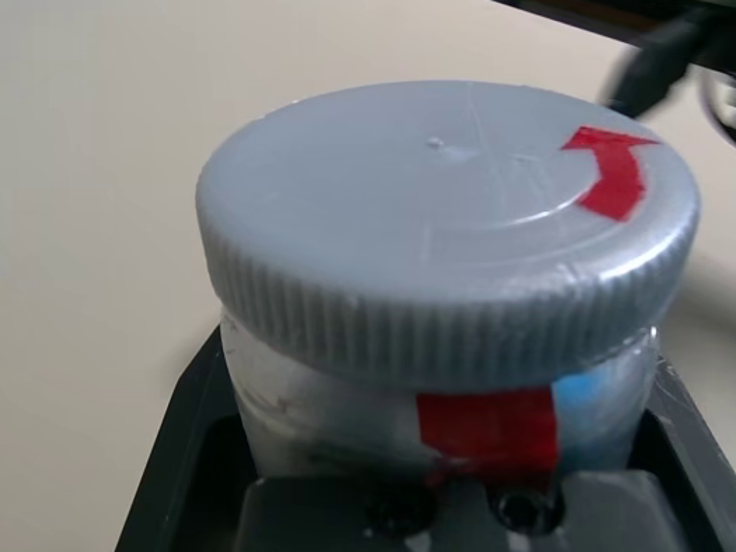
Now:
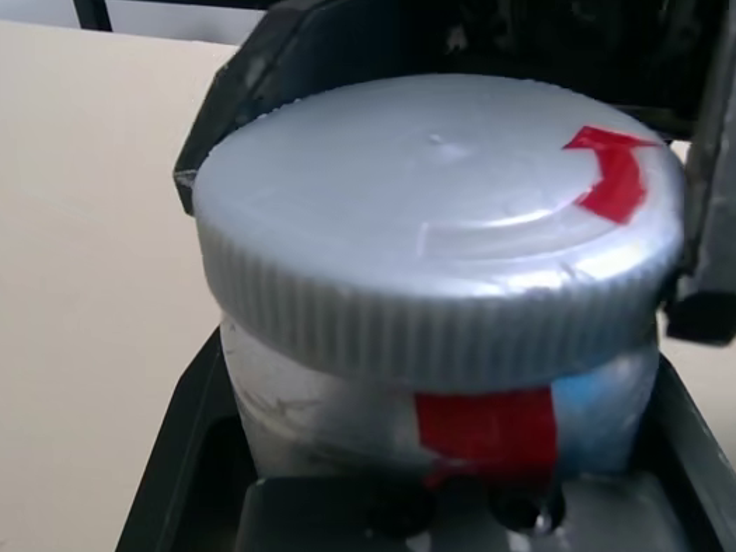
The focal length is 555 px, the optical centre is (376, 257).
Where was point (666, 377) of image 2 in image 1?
on the gripper
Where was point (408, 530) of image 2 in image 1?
on the gripper
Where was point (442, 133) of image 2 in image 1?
moved
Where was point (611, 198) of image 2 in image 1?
on the gripper
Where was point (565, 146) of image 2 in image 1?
on the gripper
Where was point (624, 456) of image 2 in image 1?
on the gripper
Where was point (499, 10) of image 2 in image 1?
out of view
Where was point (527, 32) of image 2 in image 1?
out of view
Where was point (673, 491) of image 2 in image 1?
on the gripper
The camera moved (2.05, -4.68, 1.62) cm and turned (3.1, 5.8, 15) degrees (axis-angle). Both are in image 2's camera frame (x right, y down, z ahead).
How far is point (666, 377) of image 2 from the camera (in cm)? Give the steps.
Same point in image 1: it moves with the camera, so can't triangulate
Depth: about 8.1 cm
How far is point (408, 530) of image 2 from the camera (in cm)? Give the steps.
Same point in image 1: it moves with the camera, so can't triangulate
Depth: about 6.0 cm
